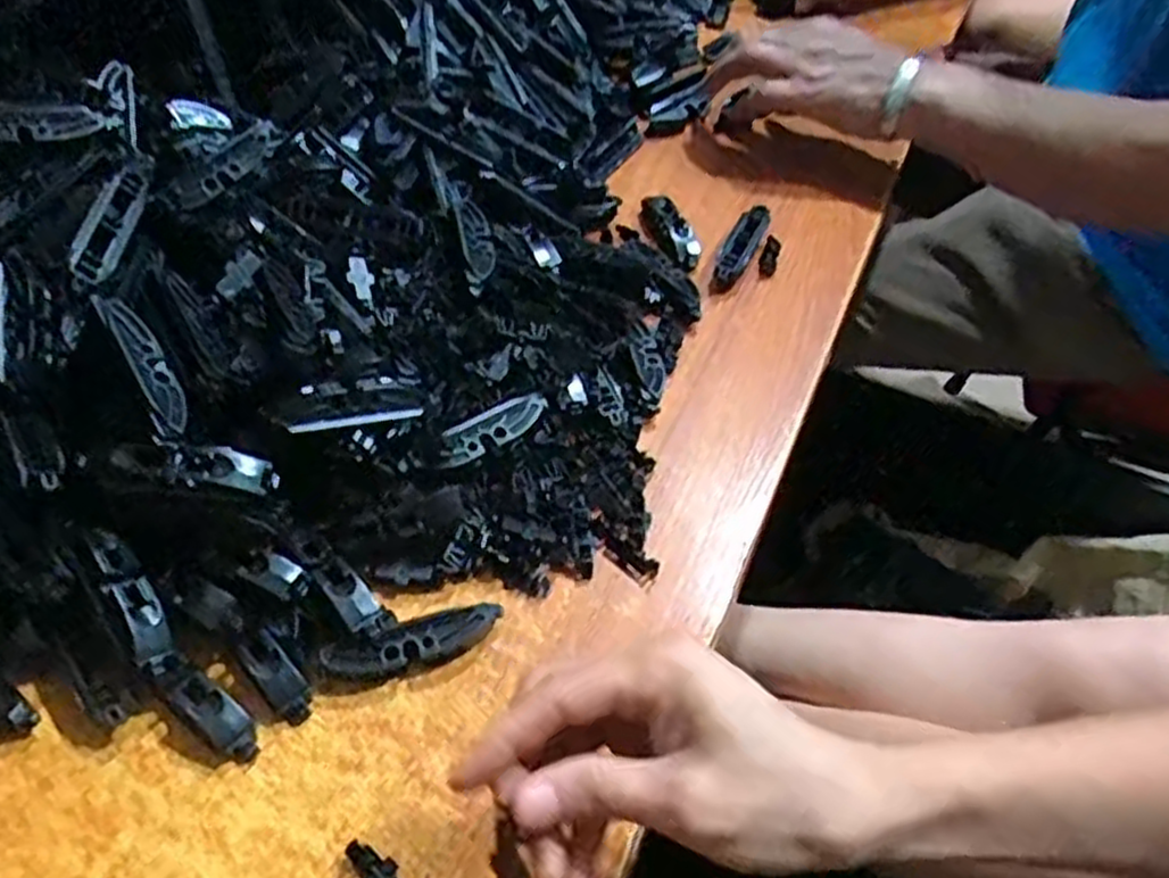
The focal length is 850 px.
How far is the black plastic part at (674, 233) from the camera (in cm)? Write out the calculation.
Edges: (644, 198), (696, 266)
Real span ≈ 5.8 cm
Span in the image = √((696 − 644)² + (266 − 198)²) = 86 px
Distance = focal length × real span / span in the image = 850 × 5.8 / 86 = 57.3 cm
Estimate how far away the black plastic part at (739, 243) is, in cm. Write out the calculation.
Edges: (766, 206), (713, 291)
Real span ≈ 6.5 cm
Span in the image = √((766 − 713)² + (291 − 206)²) = 100 px
Distance = focal length × real span / span in the image = 850 × 6.5 / 100 = 55.2 cm
